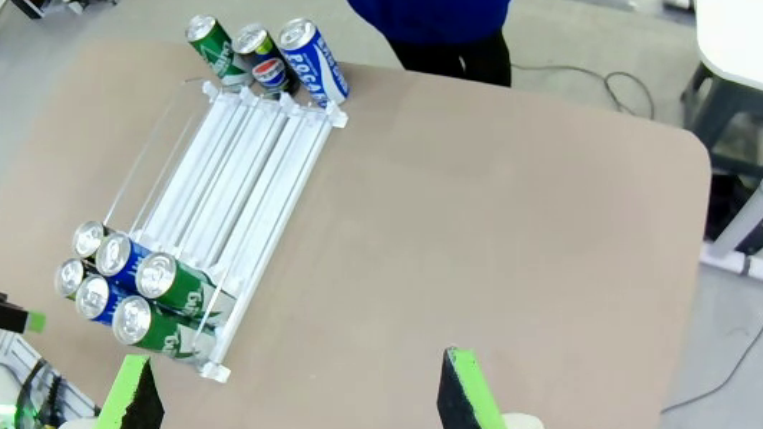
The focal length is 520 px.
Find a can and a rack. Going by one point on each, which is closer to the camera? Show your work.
Can: pixel (307, 53), depth ≈ 62.7 cm
Rack: pixel (212, 187), depth ≈ 73.0 cm
Depths: 62.7 < 73.0
Closer: can
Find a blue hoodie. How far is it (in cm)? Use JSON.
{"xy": [455, 3], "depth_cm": 82.5}
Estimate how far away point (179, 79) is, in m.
0.869
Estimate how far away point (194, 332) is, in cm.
57.1
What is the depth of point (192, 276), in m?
0.556
